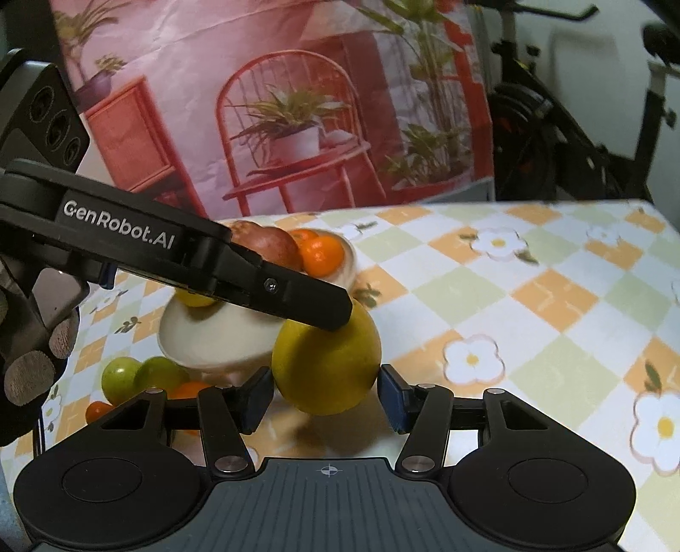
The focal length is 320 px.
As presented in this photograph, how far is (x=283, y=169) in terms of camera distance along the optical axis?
0.871 metres

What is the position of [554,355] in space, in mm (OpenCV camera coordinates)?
(145, 37, 160)

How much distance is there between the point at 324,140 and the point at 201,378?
82.2 cm

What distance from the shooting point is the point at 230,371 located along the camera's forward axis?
0.685 feet

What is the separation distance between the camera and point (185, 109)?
68.7 centimetres

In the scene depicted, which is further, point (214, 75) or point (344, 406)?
point (214, 75)

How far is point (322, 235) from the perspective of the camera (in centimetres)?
29.6

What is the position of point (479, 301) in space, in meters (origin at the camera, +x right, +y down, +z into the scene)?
(0.116, 0.003, 0.220)

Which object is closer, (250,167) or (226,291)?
(226,291)

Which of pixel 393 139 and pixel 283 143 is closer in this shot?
pixel 283 143

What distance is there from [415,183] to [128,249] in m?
1.074

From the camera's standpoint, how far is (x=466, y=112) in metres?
0.901

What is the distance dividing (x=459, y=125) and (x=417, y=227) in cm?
86.8

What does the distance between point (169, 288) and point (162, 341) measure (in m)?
0.168

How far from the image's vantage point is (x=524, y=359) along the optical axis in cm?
16.8

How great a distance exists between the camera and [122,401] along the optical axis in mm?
210

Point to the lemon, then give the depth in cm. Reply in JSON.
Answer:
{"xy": [326, 363], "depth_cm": 12.9}

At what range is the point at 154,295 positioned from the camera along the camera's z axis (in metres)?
0.399
